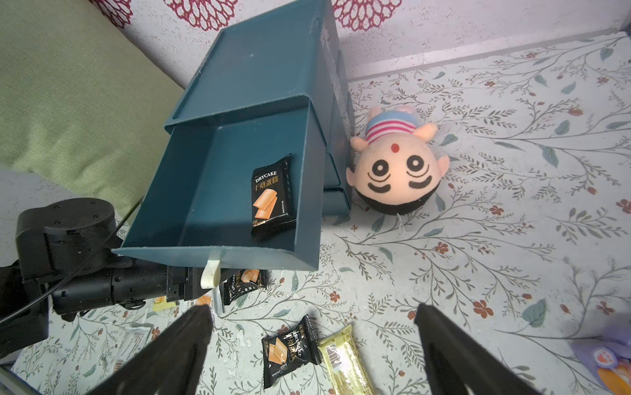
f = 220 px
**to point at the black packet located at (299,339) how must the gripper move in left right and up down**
0.8 inches to the left, 8.2 inches down

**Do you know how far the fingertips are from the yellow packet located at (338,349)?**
9.0 inches

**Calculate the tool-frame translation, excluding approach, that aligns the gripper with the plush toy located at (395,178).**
4.2 inches to the right, 1.0 inches down

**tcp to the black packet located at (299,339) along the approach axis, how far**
4.8 inches

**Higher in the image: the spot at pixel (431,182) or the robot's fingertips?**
the spot at pixel (431,182)

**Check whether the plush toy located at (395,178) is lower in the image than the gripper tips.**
no

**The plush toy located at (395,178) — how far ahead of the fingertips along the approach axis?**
8.1 inches

